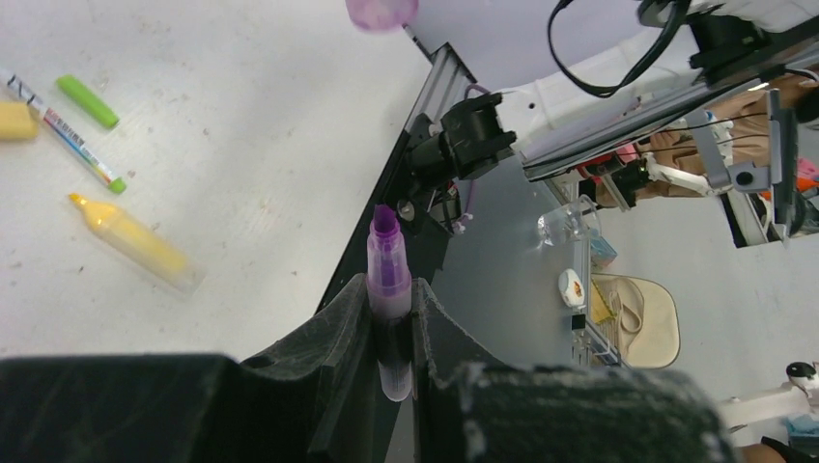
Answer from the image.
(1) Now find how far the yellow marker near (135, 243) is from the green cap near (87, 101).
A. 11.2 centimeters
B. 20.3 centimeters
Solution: A. 11.2 centimeters
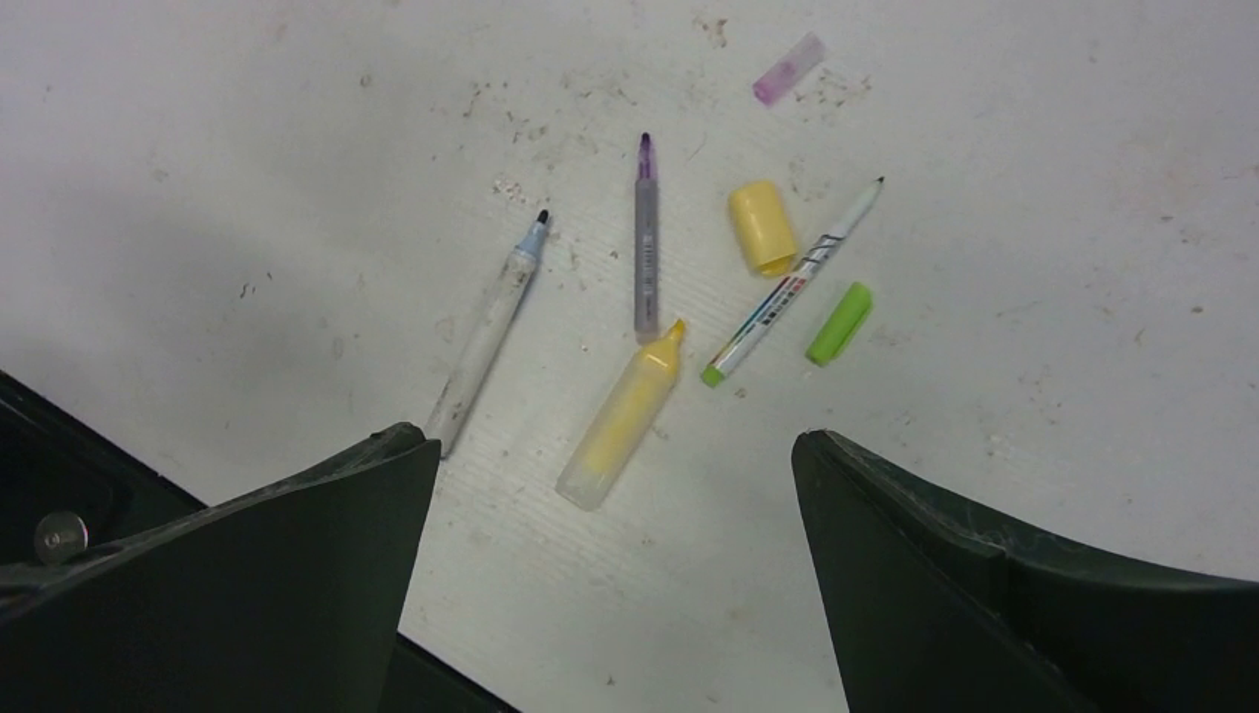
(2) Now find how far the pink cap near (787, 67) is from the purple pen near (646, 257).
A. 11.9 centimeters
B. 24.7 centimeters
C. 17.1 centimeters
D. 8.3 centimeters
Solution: A. 11.9 centimeters
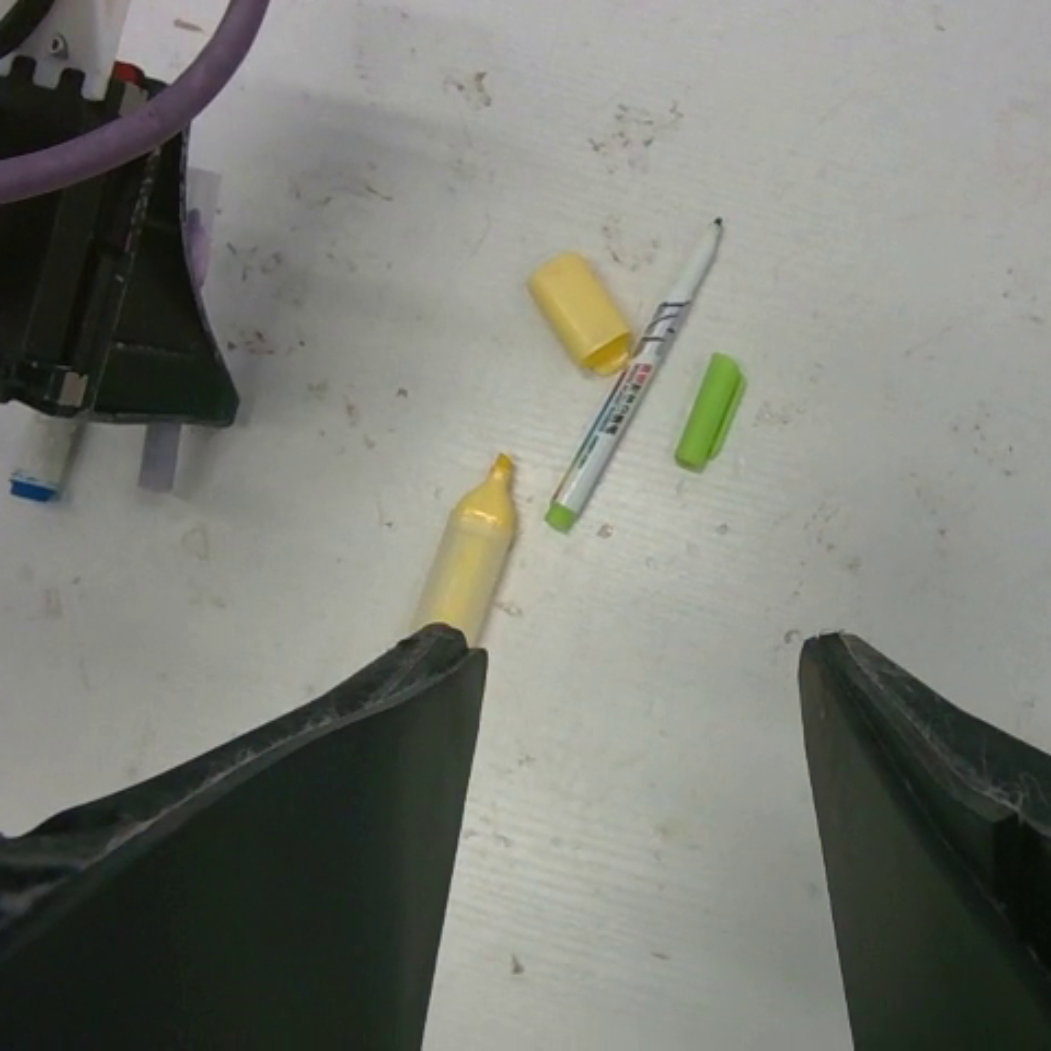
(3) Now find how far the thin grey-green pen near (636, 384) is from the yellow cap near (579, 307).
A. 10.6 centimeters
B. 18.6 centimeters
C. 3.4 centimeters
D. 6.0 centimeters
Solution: C. 3.4 centimeters
